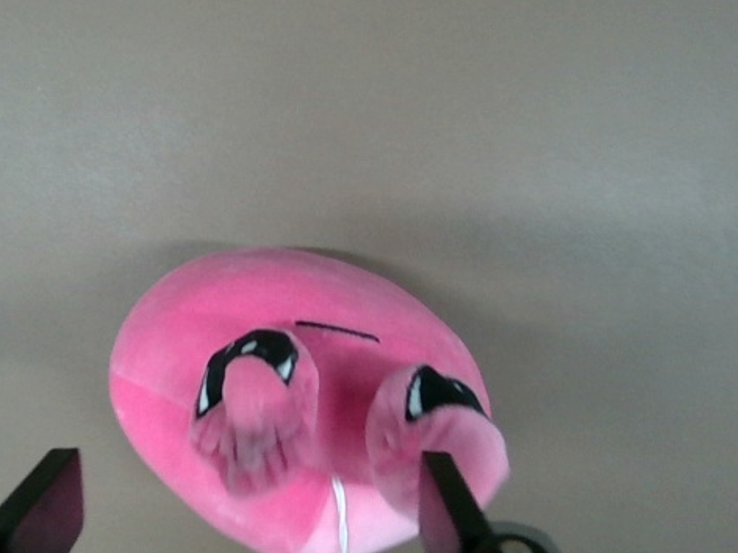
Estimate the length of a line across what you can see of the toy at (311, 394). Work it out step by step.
Physical size ≈ 15.2 cm
Edge pixels: (150, 466), (451, 333)
Size in pixels = sqrt((451 - 150)^2 + (466 - 333)^2) = 329 px
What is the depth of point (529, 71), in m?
0.353
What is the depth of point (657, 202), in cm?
36.2
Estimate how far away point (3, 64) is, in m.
0.348
